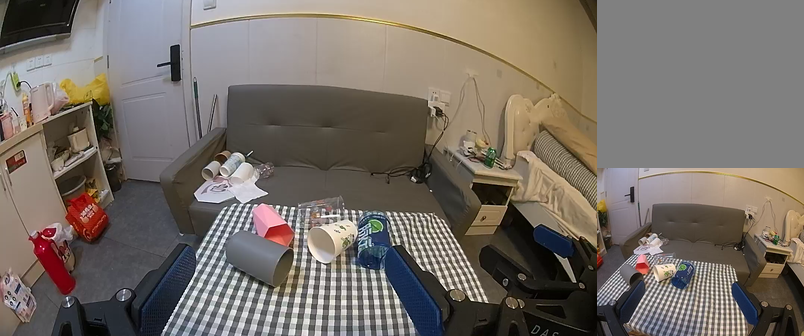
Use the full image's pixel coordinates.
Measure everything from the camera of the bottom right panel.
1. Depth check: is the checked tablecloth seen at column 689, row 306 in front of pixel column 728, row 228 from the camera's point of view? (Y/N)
Y
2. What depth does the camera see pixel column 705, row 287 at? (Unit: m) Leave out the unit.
0.400
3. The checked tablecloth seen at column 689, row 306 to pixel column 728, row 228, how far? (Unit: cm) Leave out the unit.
104.3
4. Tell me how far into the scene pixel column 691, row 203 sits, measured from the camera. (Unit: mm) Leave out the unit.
1208
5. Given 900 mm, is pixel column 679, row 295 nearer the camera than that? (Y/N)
Y
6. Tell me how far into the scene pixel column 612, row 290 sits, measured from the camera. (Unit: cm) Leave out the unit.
29.0
